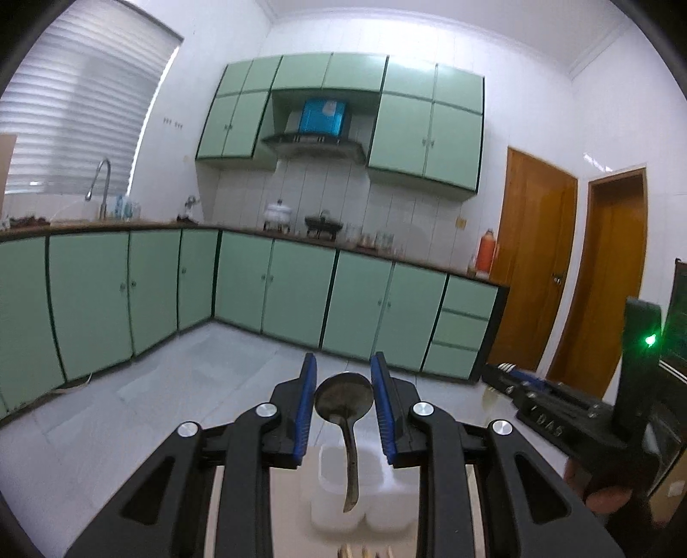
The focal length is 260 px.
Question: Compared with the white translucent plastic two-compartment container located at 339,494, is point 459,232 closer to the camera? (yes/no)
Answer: no

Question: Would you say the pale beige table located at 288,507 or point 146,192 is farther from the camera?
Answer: point 146,192

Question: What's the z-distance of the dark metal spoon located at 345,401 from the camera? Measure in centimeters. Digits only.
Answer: 12

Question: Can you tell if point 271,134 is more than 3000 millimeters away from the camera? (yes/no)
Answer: no

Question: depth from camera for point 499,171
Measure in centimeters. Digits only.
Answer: 185

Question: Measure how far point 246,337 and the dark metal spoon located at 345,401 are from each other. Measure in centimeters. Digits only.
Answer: 191

